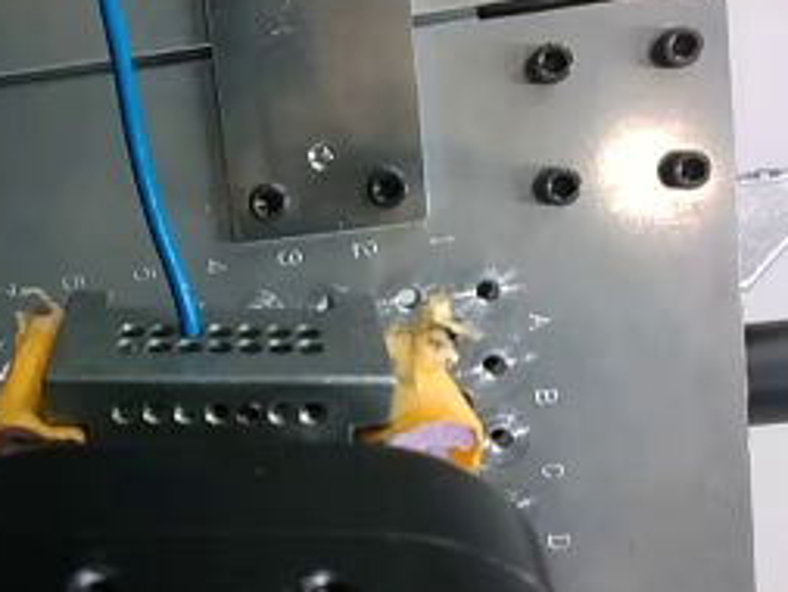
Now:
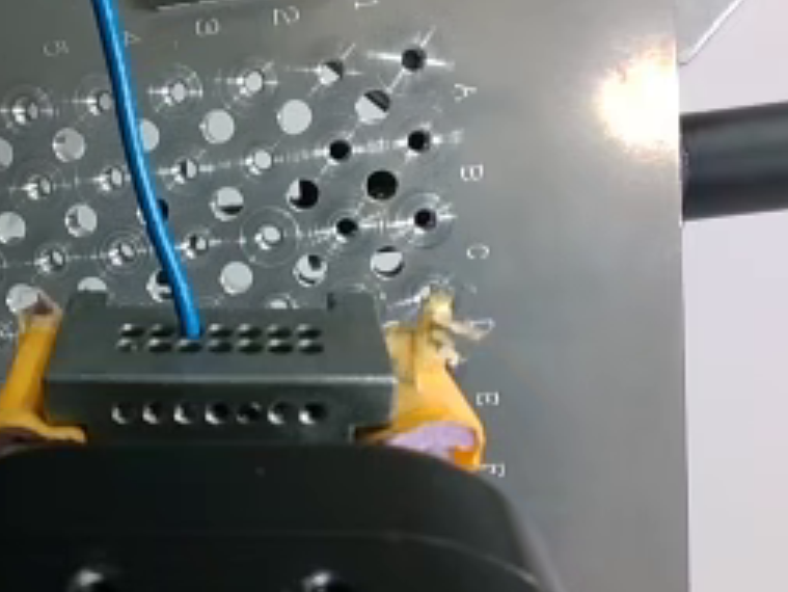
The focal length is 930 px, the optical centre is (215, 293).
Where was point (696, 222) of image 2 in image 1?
[762, 428]
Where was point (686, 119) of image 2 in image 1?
[745, 334]
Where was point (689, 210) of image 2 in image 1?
[755, 412]
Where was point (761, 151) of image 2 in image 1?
out of view
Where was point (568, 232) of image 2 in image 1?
[640, 454]
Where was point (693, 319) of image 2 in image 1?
[754, 520]
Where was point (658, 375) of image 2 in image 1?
out of view
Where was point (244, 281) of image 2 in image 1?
hidden
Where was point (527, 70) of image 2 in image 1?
[598, 303]
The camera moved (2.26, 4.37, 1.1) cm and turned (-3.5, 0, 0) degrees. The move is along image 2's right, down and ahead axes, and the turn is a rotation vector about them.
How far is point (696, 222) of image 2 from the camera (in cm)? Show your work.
In image 1: (762, 428)
Lens distortion: small
Corrected for the turn = (762, 428) rotated by (3.5, 0, 0) degrees = (758, 370)
Disparity in y = 370 - 222 = 148 px
Pixels from centre = 370 - 293 = 77 px
Depth = (focal length · move down - pixels from centre · move ahead) / disparity = (930 · 4.37 - 77 · 1.1) / 148 = (4064.1 - 84.7) / 148 = 3979.4 / 148 = 26.9 cm
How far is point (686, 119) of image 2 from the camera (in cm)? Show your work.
In image 1: (745, 334)
Lens distortion: small
Corrected for the turn = (745, 334) rotated by (3.5, 0, 0) degrees = (745, 277)
Disparity in y = 277 - 119 = 158 px
Pixels from centre = 277 - 293 = -16 px
Depth = (focal length · move down - pixels from centre · move ahead) / disparity = (930 · 4.37 - (-16) · 1.1) / 158 = (4064.1 - (-17.6)) / 158 = 4081.7 / 158 = 25.8 cm
